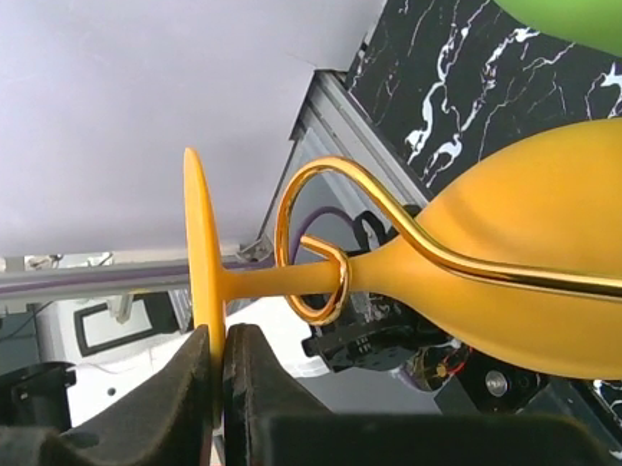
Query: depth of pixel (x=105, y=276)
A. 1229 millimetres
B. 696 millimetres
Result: B
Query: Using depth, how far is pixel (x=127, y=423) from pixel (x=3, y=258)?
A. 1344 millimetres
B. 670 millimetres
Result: B
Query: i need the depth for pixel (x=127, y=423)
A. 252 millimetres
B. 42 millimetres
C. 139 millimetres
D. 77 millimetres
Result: D
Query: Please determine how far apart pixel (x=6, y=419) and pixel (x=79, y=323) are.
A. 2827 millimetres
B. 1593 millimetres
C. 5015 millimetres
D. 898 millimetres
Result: B
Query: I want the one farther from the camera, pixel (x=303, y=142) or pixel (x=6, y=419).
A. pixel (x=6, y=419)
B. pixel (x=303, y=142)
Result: B
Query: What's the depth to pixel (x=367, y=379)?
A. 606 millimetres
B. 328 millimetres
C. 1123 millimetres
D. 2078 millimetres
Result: A
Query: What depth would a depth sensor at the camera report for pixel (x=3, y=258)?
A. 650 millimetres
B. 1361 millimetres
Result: A
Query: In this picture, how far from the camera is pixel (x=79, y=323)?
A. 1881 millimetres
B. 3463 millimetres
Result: A
